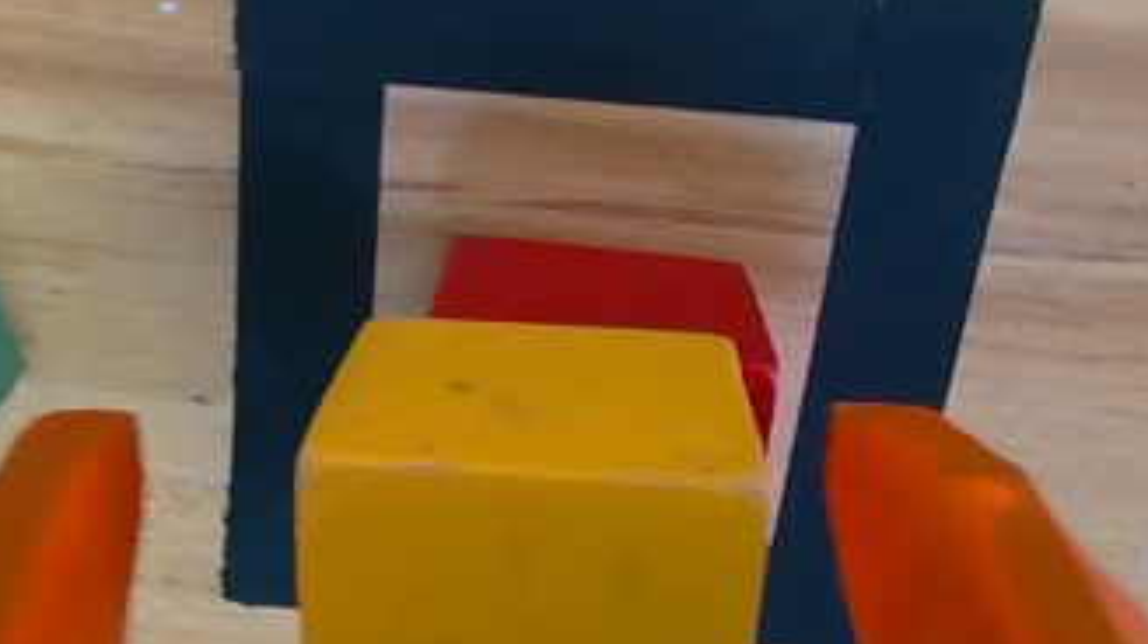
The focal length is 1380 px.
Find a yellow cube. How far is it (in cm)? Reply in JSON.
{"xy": [530, 523], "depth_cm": 11.6}
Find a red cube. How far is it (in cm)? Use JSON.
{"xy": [547, 281], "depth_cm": 17.5}
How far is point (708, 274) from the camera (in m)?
0.18
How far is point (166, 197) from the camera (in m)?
0.19
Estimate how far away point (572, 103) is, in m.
0.18
